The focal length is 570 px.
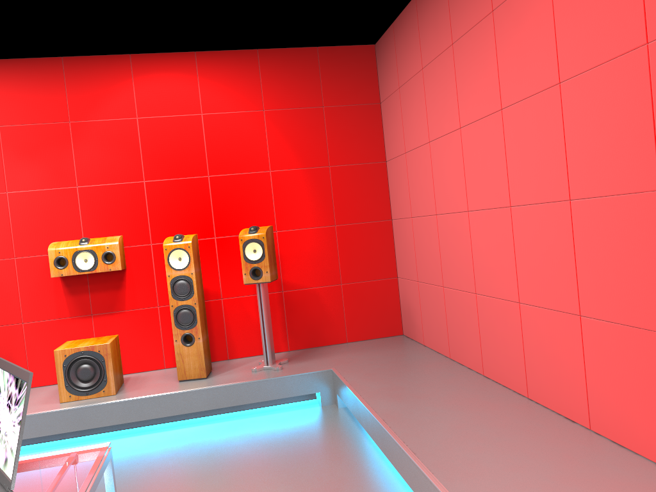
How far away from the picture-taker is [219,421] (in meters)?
3.88

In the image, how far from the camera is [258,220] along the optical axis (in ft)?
15.3

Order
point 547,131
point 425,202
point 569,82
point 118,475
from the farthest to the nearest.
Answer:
point 425,202 > point 118,475 > point 547,131 > point 569,82

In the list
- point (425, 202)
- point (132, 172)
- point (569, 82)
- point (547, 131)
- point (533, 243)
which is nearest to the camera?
point (569, 82)

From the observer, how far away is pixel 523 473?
2130 millimetres

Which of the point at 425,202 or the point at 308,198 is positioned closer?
the point at 425,202

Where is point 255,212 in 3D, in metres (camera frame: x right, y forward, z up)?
(-0.60, 4.65, 0.28)

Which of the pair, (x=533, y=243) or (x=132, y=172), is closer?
(x=533, y=243)

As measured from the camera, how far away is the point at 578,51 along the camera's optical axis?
2277mm

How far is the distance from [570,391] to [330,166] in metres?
2.78

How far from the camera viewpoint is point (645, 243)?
6.67 feet

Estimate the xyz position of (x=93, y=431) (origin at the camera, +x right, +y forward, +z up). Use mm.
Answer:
(-1600, 3871, -1264)

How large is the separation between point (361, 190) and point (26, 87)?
272 cm

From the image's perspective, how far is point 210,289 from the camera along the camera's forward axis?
4.59 m

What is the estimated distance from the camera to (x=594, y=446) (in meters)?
2.30

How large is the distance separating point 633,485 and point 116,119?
409cm

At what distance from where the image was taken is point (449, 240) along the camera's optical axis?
373 cm

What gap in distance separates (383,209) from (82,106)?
8.31ft

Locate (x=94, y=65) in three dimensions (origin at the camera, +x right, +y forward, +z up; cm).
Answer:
(-181, 440, 140)

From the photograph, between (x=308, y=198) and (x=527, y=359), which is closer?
(x=527, y=359)

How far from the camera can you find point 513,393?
3068mm

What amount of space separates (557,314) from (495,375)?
810 mm

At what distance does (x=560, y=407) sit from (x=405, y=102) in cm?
248
